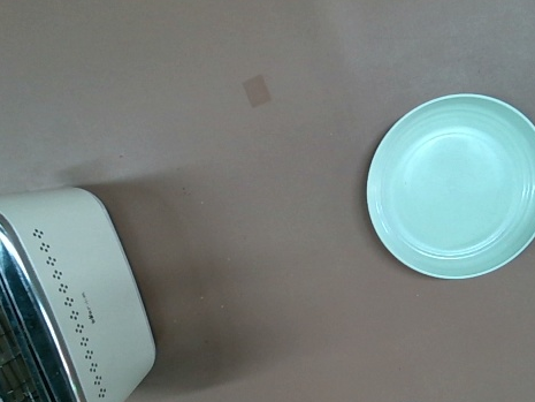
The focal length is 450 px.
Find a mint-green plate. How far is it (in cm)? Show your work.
Pixel: (460, 177)
Opposite edges: (460, 95), (460, 278)
Size in pixels = 278 - 95 = 183 px
Actual size ≈ 19.9 cm
Depth = focal length × actual size / size in pixels = 450 × 19.9 / 183 = 48.9 cm
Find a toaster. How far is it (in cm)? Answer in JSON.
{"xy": [29, 273], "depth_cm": 36.7}
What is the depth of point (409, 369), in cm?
54.9
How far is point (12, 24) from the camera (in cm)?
50.3
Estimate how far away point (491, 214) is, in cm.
50.0
